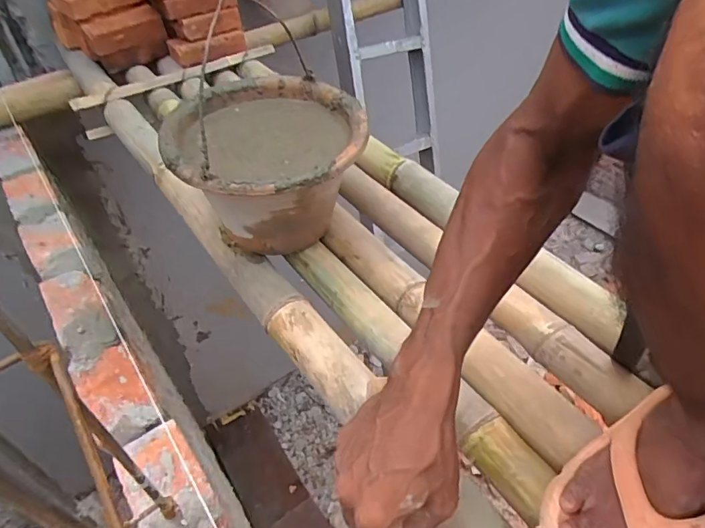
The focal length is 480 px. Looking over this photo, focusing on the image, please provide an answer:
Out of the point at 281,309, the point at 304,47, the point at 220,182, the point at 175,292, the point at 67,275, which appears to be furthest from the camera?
the point at 175,292

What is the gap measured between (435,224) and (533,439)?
31.9 centimetres

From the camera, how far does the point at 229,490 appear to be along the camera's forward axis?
6.971 feet

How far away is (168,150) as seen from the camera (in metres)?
0.556

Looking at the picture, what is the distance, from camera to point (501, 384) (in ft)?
1.727

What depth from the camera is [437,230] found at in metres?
0.679

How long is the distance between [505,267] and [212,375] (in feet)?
7.311

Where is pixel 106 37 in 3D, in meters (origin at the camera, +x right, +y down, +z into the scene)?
(-0.519, -0.478, 1.012)

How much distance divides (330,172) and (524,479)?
370 mm

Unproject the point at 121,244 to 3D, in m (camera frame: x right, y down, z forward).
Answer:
(-0.818, -0.070, 1.701)

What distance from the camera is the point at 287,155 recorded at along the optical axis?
1.931 ft

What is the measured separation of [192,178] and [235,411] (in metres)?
2.311

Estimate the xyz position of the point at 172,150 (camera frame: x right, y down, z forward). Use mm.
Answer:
(-208, -132, 557)

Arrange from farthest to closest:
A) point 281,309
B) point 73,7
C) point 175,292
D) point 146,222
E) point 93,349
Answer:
point 175,292 > point 146,222 > point 73,7 > point 93,349 > point 281,309

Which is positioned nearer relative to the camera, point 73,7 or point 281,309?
point 281,309

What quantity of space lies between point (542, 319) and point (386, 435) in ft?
1.036

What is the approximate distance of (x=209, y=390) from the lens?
2.417m

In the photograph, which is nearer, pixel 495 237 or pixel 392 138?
pixel 495 237

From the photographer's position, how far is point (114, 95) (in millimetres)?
965

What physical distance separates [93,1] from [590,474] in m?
1.214

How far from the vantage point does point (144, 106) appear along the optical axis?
98.5cm

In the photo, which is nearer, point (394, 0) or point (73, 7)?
point (73, 7)

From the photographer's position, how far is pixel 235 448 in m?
2.453
